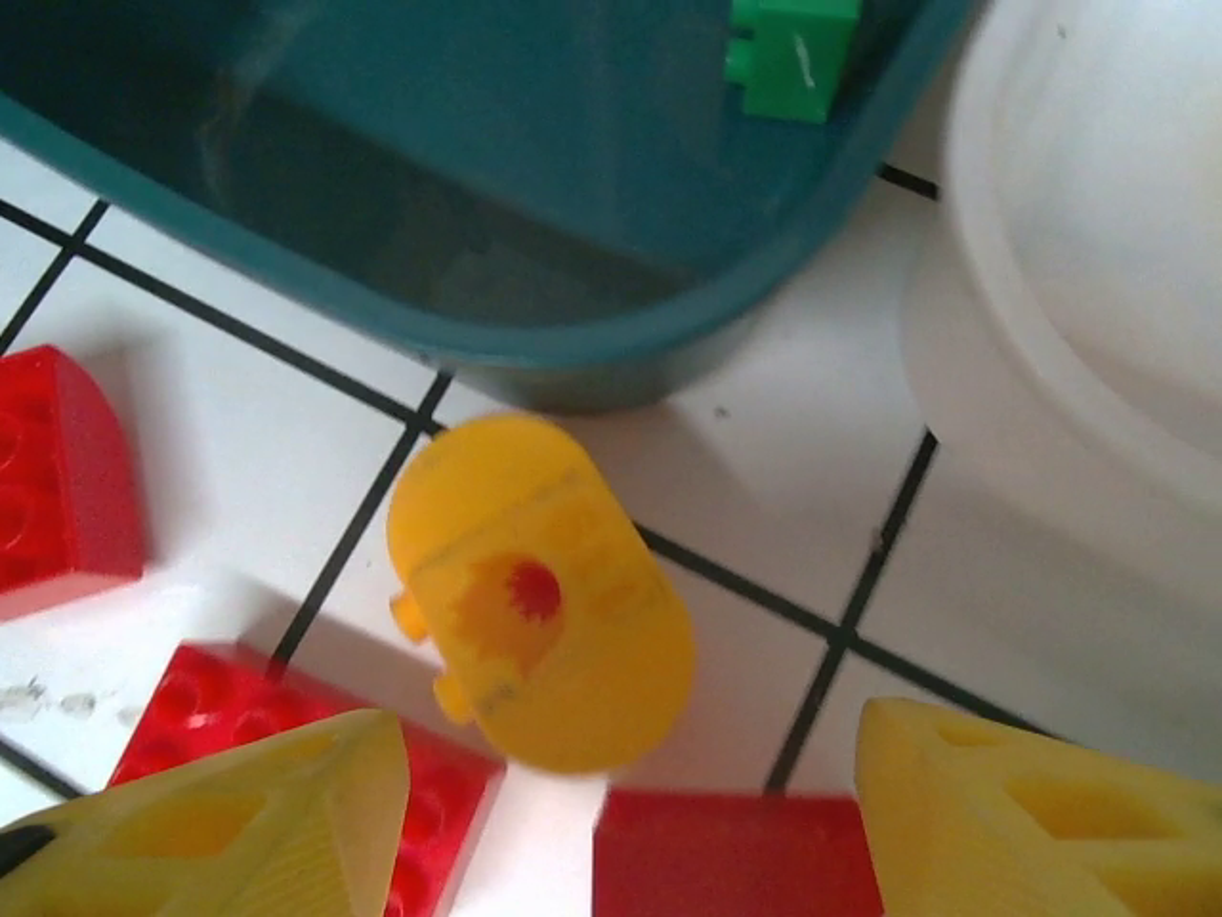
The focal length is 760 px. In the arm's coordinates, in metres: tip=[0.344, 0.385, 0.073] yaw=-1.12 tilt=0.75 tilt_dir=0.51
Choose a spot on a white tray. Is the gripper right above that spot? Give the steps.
White tray: at (1089, 287)
Where the gripper would land: (636, 732)
Offset right in the picture ≈ 0.098 m
Offset up in the picture ≈ 0.088 m
Picture right, in the arm's axes = (cos(yaw), sin(yaw)) = (cos(-1.12), sin(-1.12)) = (0.436, -0.900)
Picture up, in the arm's axes = (-sin(yaw), cos(yaw)) = (0.900, 0.436)
Move = offset right × picture right + offset up × picture up = 0.098 × (0.436, -0.900) + 0.088 × (0.900, 0.436) = (0.122, -0.050) m
New position = tip + move = (0.344, 0.385) + (0.122, -0.050) = (0.466, 0.335) m
Length of the move = √(0.122² + (-0.050)²) = 0.132 m
Lined up (within 0.02 m)? 0.132 ≥ 0.02, so no
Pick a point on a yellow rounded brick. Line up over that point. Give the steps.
Yellow rounded brick: at (545, 612)
Where the gripper would land: (636, 732)
Offset right in the picture ≈ -0.014 m
Offset up in the picture ≈ 0.019 m
Picture right, in the arm's axes = (cos(yaw), sin(yaw)) = (cos(-1.12), sin(-1.12)) = (0.436, -0.900)
Picture up, in the arm's axes = (-sin(yaw), cos(yaw)) = (0.900, 0.436)
Move = offset right × picture right + offset up × picture up = -0.014 × (0.436, -0.900) + 0.019 × (0.900, 0.436) = (0.011, 0.021) m
New position = tip + move = (0.344, 0.385) + (0.011, 0.021) = (0.355, 0.406) m
Length of the move = √(0.011² + 0.021²) = 0.024 m
Lined up before moving (within 0.02 m)? 0.024 ≥ 0.02, so no
